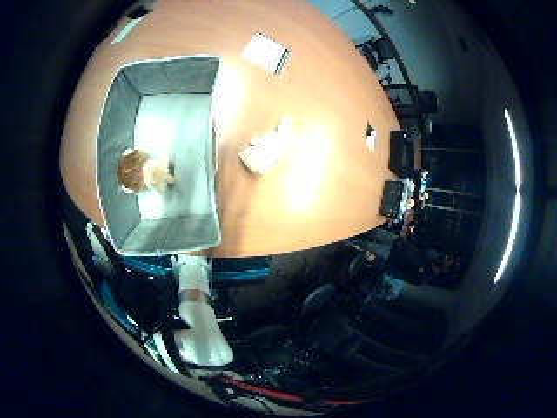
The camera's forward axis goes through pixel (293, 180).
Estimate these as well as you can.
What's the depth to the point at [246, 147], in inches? 14.4 in
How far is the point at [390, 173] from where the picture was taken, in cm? 116.0 cm
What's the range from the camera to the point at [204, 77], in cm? 19.5 cm
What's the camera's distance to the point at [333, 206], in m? 0.619 m
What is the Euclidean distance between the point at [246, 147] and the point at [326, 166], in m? 0.350 m
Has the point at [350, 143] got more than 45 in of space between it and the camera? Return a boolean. false
